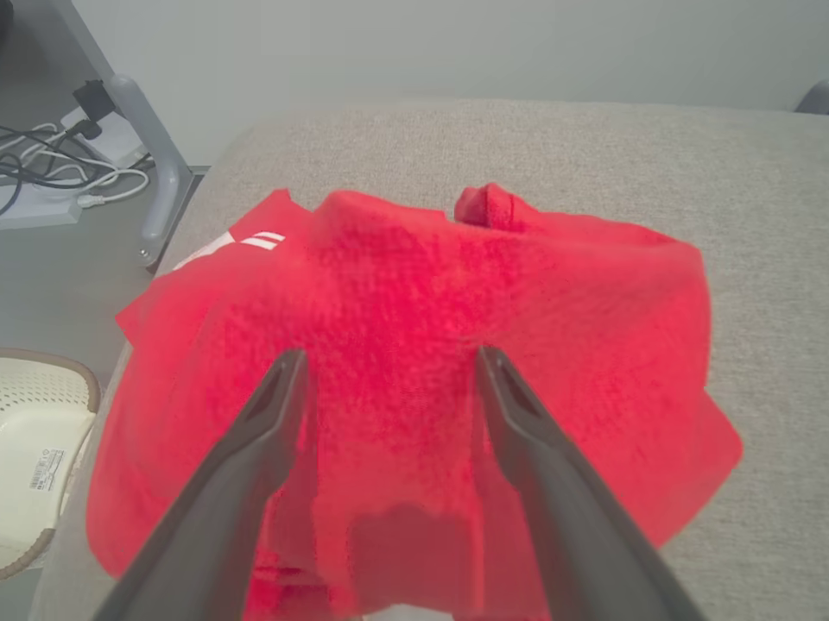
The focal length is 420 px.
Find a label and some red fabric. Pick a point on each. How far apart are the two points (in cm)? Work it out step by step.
Label: at (52, 455), depth ≈ 57.1 cm
Red fabric: at (386, 287), depth ≈ 10.4 cm
Gap across the image ≈ 51.3 cm
Depth gap = 57.1 - 10.4 = 46.7 cm
Straight-line distance = √(gap across the image² + depth gap²) = √(51.3² + 46.7²) = 69.4 cm
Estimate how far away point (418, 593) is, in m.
0.116
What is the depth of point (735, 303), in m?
0.207
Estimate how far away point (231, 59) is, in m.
0.539
